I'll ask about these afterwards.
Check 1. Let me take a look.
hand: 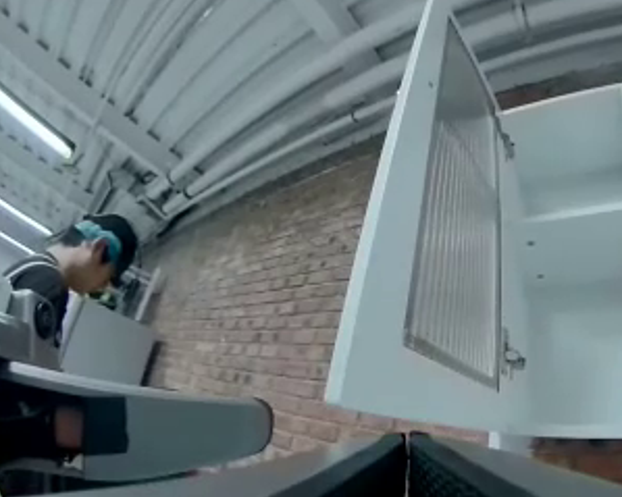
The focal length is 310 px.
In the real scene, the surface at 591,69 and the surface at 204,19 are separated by 196.0 centimeters, point to point.
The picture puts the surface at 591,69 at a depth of 82.6 centimeters.
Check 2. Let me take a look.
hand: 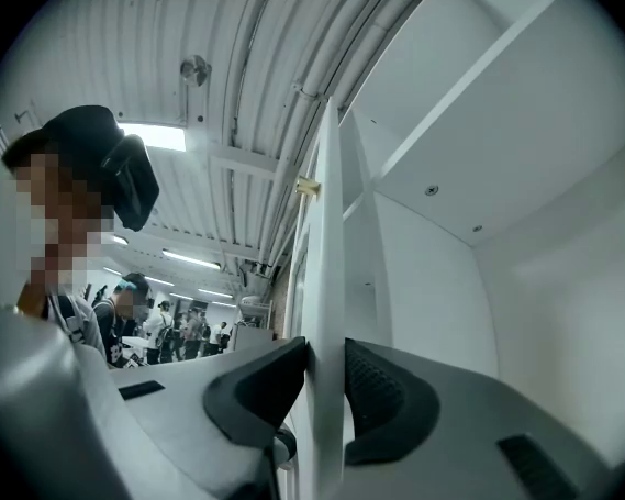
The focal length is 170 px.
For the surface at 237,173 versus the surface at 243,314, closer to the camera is the surface at 237,173.
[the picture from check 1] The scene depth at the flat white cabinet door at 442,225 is 26.2 centimeters.
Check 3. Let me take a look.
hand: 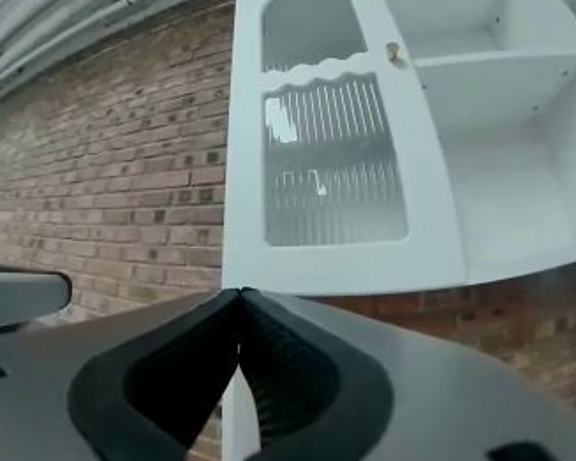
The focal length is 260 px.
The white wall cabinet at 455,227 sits 30.7 centimeters from the camera.
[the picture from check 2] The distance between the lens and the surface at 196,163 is 153.1 centimeters.
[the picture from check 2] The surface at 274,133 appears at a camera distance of 128.5 centimeters.
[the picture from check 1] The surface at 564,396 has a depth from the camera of 41.0 centimeters.
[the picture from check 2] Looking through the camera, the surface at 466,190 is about 13.4 centimeters away.
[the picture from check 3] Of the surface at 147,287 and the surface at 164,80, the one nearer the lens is the surface at 147,287.
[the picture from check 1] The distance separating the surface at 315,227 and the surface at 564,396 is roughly 117.1 centimeters.
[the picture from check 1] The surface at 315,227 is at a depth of 143.5 centimeters.
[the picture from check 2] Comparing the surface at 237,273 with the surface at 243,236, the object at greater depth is the surface at 237,273.
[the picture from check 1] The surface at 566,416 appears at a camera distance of 39.0 centimeters.
